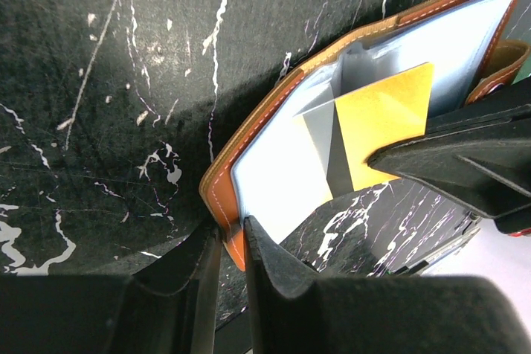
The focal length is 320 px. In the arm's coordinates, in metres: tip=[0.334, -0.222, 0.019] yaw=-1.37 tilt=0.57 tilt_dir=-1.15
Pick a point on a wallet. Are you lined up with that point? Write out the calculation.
Wallet: pixel (416, 65)
Where the gripper would land: (230, 219)
Gap right in the image: about 0.080 m
Gap up in the image: about 0.061 m
Image right, in the arm's axes = (cos(yaw), sin(yaw)) = (cos(-1.37), sin(-1.37)) = (0.199, -0.980)
Image up, in the arm's axes = (-sin(yaw), cos(yaw)) = (0.980, 0.199)
Move = gap right * image right + gap up * image up = 0.080 * (0.199, -0.980) + 0.061 * (0.980, 0.199) = (0.076, -0.066) m
New position = tip + move = (0.334, -0.222) + (0.076, -0.066) = (0.410, -0.288) m
Distance to move = sqrt(0.076^2 + (-0.066)^2) = 0.101 m
Lined up (within 0.02 m)? 0.101 >= 0.02, so no
